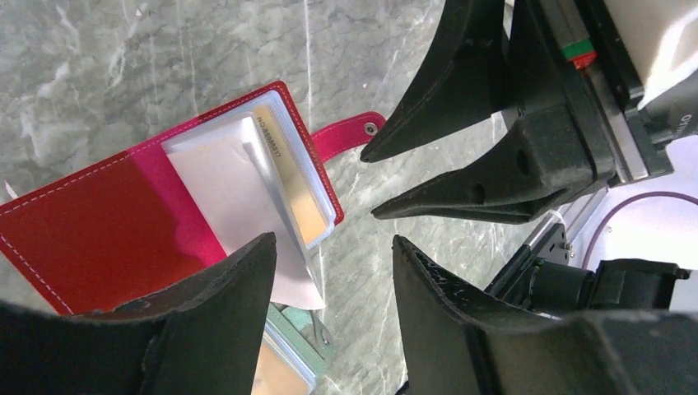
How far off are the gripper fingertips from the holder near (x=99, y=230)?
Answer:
Estimated at 10.2 cm.
